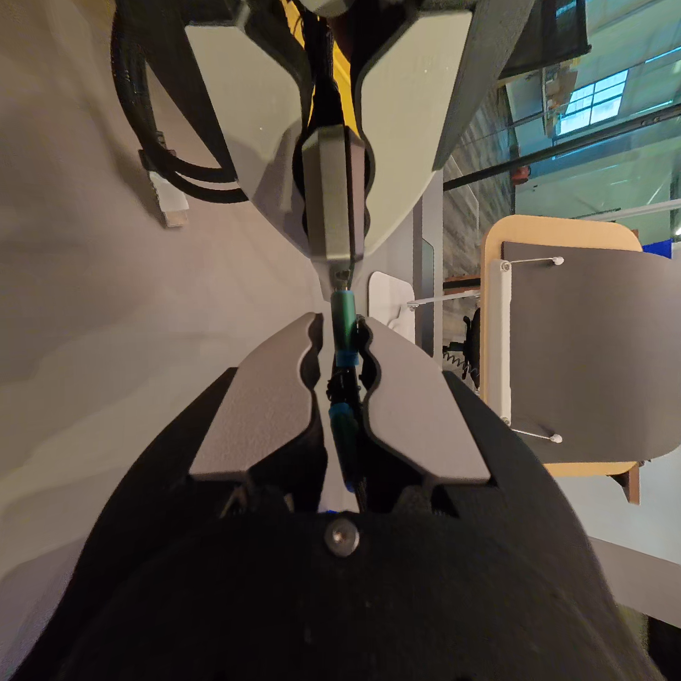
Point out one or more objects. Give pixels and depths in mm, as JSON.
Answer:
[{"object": "silver HDMI plug", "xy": [171, 200], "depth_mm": 208}, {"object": "white plate", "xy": [390, 298], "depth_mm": 485}, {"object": "green HDMI plug", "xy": [342, 317], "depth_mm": 120}, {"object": "switch", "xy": [330, 195], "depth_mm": 85}, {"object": "pale table", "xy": [92, 331], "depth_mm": 177}]

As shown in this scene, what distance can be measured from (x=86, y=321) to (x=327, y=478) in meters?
0.292

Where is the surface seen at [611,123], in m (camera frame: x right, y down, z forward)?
(4.462, -3.563, 4.701)

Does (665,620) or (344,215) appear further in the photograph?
(665,620)

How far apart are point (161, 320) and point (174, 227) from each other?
0.235ft

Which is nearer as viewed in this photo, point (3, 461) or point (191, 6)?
point (191, 6)

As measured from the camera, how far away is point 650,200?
4209mm

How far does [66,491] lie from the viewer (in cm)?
16.7

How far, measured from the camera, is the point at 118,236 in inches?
7.41

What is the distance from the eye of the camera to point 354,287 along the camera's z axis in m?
0.404

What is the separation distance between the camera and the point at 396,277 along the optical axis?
1.670ft

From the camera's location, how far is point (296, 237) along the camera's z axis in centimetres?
12.7

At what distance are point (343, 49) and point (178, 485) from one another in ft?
0.492

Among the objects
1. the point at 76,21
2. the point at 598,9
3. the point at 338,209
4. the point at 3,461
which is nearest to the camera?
the point at 338,209

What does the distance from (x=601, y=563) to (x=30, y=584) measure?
638.1 cm

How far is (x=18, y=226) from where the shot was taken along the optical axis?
153 millimetres

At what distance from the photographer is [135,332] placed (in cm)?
19.6

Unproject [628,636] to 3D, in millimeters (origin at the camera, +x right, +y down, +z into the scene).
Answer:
(43, 44, 43)
